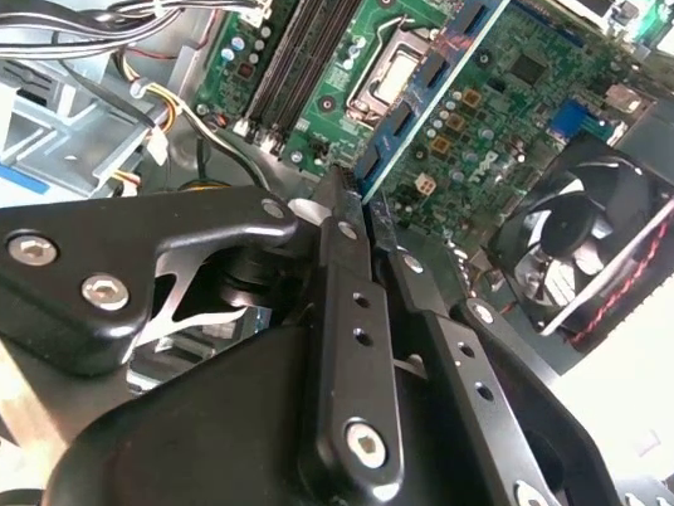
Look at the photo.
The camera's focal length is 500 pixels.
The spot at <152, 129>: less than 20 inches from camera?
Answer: Yes.
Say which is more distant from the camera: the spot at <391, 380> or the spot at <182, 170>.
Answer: The spot at <182, 170>.
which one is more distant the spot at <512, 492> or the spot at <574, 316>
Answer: The spot at <574, 316>.
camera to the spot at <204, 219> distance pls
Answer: 3.9 inches.
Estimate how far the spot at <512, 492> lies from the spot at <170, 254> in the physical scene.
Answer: 2.6 inches.
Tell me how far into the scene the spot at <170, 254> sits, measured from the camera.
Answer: 3.6 inches.
